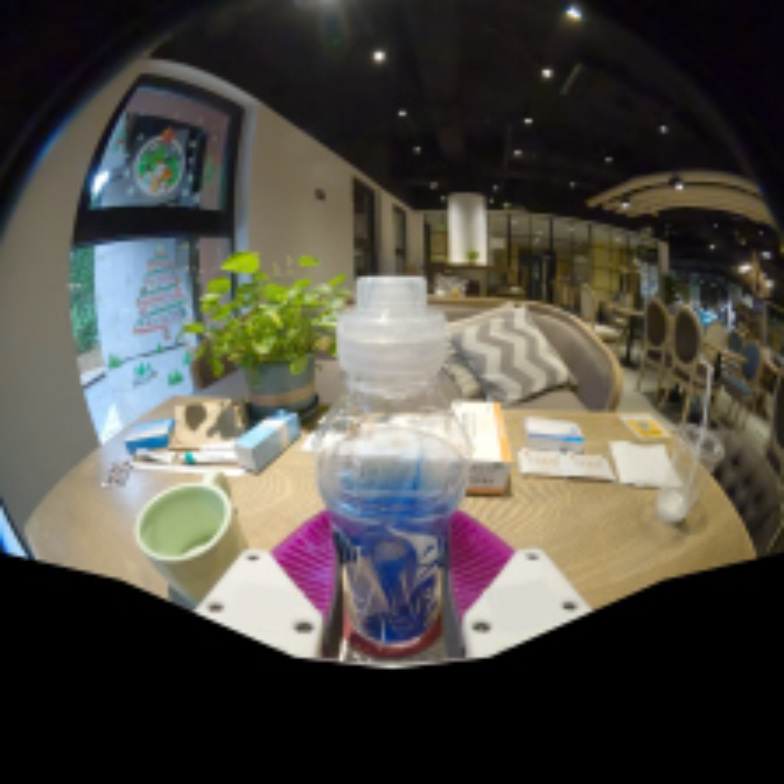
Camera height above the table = 9.7 inches
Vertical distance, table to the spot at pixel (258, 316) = 7.4 inches
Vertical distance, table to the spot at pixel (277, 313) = 7.5 inches
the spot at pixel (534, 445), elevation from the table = 0.0 inches
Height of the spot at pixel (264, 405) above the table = 1.5 inches
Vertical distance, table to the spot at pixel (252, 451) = 1.3 inches
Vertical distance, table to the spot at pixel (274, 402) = 1.7 inches
